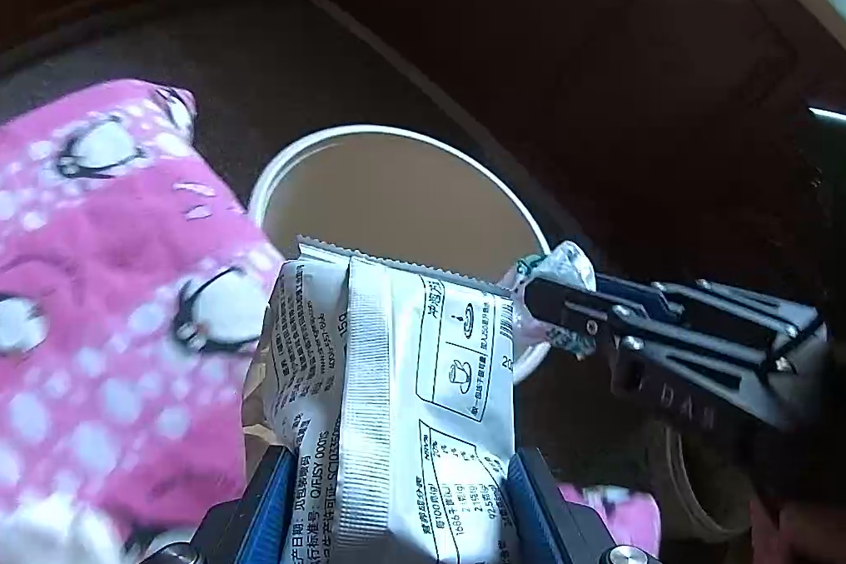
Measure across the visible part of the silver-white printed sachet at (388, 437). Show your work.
Real size ≈ 5.5 cm
Endpoints: (281, 444), (514, 429)
Size in pixels = √((514 − 281)² + (444 − 429)²) = 233 px
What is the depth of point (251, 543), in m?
0.08
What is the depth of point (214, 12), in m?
1.06
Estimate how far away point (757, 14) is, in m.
0.56
